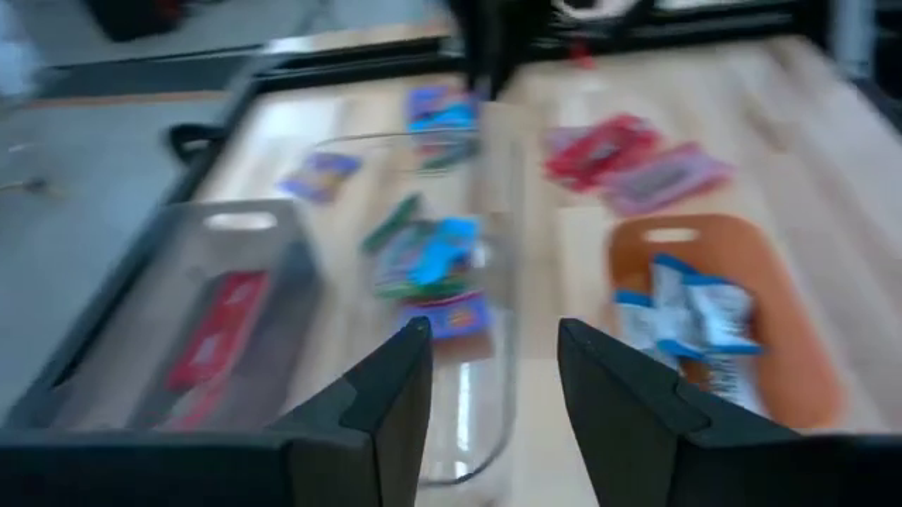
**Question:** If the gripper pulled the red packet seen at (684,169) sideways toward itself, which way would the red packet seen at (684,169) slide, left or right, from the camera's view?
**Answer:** Left.

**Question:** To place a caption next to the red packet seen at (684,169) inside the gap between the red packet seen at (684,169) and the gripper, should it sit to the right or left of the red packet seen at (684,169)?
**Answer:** Left.

